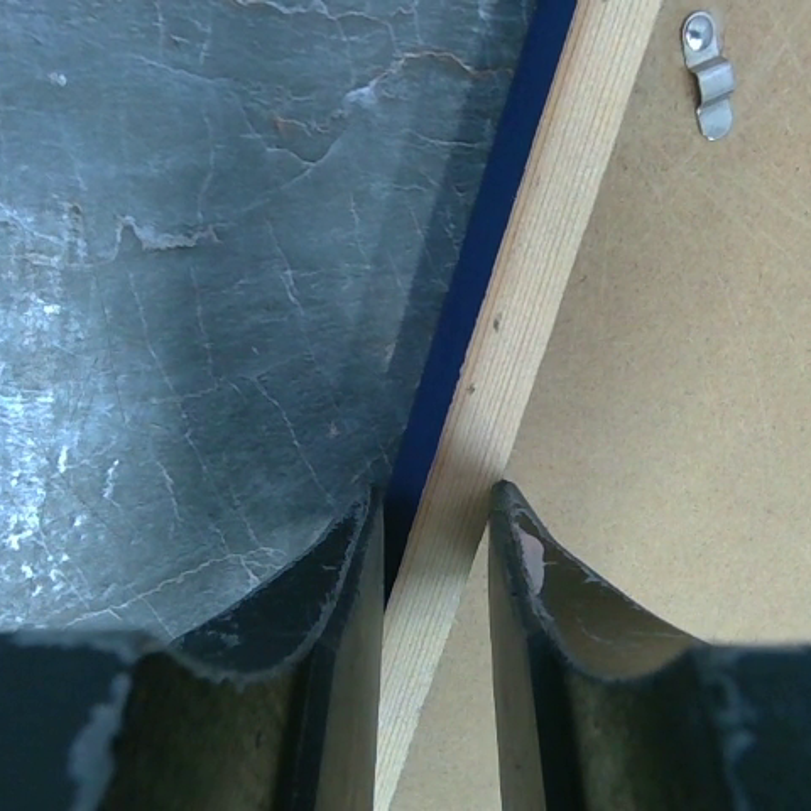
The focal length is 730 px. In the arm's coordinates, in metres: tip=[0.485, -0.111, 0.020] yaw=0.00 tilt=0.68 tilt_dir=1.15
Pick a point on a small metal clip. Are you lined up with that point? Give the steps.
Small metal clip: at (712, 68)
Spot straight below the gripper: (438, 499)
Error right in the picture ≈ 0.052 m
Error up in the picture ≈ 0.083 m
Picture right, in the arm's axes = (cos(yaw), sin(yaw)) = (cos(0.00), sin(0.00)) = (1.000, 0.000)
Picture up, in the arm's axes = (-sin(yaw), cos(yaw)) = (0.000, 1.000)
Move = error right · picture right + error up · picture up = 0.052 · (1.000, 0.000) + 0.083 · (0.000, 1.000) = (0.052, 0.083) m
Goal = tip + move = (0.485, -0.111) + (0.052, 0.083) = (0.537, -0.028) m
Distance to move = √(0.052² + 0.083²) = 0.098 m
Lined up (within 0.02 m)? 0.098 ≥ 0.02, so no
